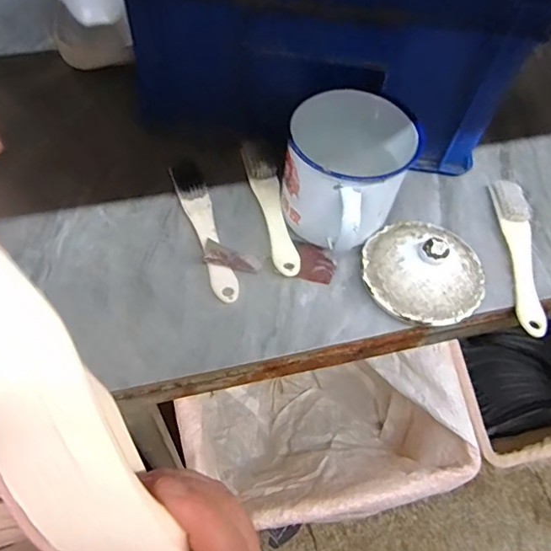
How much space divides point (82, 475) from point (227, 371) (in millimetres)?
223

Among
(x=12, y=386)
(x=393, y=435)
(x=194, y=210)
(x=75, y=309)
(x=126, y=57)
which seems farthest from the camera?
(x=393, y=435)

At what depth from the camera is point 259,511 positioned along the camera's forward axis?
722 mm

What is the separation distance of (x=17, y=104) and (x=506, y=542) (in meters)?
1.392

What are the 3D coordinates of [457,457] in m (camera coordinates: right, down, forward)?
(0.304, 0.306, 0.811)

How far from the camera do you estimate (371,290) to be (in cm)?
40.6

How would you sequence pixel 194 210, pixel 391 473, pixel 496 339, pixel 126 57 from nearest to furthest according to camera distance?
1. pixel 194 210
2. pixel 126 57
3. pixel 391 473
4. pixel 496 339

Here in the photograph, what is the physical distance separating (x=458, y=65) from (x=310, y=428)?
0.814 meters

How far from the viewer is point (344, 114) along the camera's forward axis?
431 millimetres

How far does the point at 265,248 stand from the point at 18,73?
0.367 metres

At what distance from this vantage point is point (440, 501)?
4.057ft

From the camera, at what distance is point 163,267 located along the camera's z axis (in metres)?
0.421

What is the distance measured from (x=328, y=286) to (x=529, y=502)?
47.09 inches

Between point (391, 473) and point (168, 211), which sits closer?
point (168, 211)

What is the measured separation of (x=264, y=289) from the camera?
416 millimetres

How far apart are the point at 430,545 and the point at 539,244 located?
100.4 centimetres

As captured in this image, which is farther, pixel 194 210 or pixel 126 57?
pixel 126 57

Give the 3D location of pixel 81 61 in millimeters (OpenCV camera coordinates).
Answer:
(-211, -232, 525)

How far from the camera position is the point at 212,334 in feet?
1.278

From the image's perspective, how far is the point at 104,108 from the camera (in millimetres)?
540

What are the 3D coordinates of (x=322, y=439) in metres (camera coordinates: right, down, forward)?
(0.100, 0.354, 1.027)

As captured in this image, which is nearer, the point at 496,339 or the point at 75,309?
the point at 75,309

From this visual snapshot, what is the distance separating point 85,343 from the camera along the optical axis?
0.370 m
